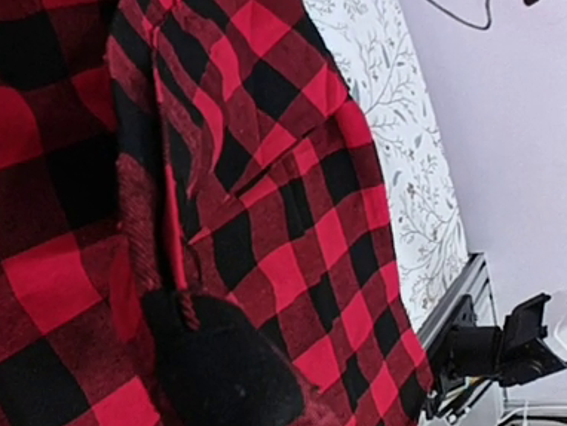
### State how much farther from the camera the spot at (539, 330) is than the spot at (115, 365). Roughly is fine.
25 centimeters

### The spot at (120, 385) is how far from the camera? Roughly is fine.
23 centimeters

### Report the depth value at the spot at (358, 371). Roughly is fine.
42 centimeters

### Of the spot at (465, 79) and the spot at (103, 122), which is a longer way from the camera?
the spot at (465, 79)

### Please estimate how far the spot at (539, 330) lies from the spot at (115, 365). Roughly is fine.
43 centimeters

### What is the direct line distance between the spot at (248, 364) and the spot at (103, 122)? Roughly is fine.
19 centimeters

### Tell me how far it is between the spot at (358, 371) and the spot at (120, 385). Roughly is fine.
24 centimeters

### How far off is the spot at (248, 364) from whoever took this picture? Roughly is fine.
10 centimeters

